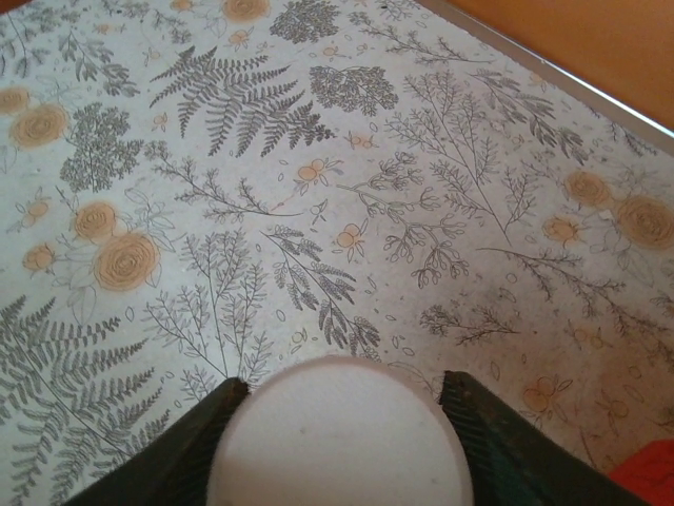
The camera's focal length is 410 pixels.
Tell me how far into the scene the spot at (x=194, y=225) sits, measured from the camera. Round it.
The estimated depth of the spot at (x=194, y=225) from the camera is 0.27m.
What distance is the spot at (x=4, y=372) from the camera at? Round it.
From the viewpoint of this photo, the spot at (x=4, y=372) is 0.23m away.
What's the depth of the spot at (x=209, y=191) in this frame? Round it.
The camera sees the spot at (x=209, y=191) at a depth of 0.28m.
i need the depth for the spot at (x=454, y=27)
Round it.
The camera sees the spot at (x=454, y=27) at a depth of 0.34m.
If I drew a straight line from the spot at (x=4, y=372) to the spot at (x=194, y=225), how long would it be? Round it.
The actual distance between the spot at (x=4, y=372) and the spot at (x=194, y=225) is close to 0.13m.
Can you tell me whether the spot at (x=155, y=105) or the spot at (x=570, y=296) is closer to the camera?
In the comparison between the spot at (x=155, y=105) and the spot at (x=570, y=296), the closer to the camera is the spot at (x=570, y=296).
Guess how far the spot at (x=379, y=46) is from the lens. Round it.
The image puts the spot at (x=379, y=46) at a depth of 0.33m.
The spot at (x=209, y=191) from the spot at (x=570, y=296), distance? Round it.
Between the spot at (x=209, y=191) and the spot at (x=570, y=296), the distance is 0.24m.
